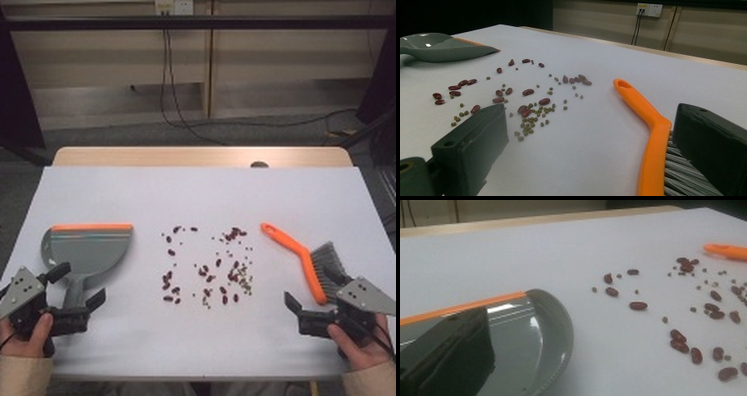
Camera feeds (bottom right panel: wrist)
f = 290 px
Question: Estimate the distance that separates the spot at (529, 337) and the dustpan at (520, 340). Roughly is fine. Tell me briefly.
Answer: It comes to 8mm.

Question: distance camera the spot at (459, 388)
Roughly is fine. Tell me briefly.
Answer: The depth is 75mm.

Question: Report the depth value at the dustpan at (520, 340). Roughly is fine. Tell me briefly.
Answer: 233mm or so.

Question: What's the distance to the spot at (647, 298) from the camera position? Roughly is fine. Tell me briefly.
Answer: It's about 300mm away.

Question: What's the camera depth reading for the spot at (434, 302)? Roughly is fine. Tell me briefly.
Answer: I'd say 270mm.

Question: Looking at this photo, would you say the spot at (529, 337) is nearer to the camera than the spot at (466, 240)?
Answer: yes

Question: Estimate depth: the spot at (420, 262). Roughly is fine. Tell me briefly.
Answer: Roughly 334mm from the viewpoint.

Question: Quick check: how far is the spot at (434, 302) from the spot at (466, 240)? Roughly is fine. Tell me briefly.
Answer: Around 147mm.

